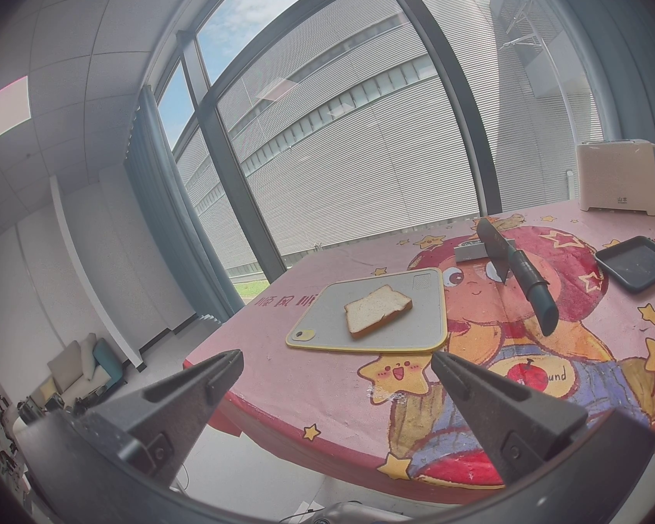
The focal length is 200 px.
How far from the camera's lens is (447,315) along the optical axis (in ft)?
0.76

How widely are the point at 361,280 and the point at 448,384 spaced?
12.90 inches

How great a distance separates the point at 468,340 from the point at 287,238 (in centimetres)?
130.2

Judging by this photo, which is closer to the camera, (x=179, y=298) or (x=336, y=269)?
(x=336, y=269)

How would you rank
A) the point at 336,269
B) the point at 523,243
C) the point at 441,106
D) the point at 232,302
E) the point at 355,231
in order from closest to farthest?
the point at 523,243 → the point at 336,269 → the point at 441,106 → the point at 355,231 → the point at 232,302

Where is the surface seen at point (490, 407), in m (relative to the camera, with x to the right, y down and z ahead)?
(0.056, 0.052, 0.049)

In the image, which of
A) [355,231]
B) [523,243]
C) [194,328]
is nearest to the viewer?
[523,243]

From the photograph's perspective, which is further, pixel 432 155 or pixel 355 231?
pixel 355 231

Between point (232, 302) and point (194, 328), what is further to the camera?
point (194, 328)

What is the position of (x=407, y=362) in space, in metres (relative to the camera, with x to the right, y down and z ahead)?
(0.085, 0.109, 0.195)

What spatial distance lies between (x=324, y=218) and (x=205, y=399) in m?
1.14

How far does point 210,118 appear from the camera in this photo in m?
1.11

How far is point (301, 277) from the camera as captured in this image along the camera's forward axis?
0.57 metres

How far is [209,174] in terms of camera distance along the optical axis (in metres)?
1.40

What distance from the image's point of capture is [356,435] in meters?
0.14

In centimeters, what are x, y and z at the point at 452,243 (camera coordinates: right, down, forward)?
(27.3, -3.9, 39.5)

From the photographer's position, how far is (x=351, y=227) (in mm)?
1113

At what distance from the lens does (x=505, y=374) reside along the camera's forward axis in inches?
5.08

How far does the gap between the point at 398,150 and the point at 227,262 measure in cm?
178.5

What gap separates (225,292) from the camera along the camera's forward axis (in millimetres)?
1648

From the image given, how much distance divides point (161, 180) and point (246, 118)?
3.208 ft

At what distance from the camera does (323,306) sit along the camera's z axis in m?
0.37

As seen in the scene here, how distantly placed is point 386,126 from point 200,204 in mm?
1698
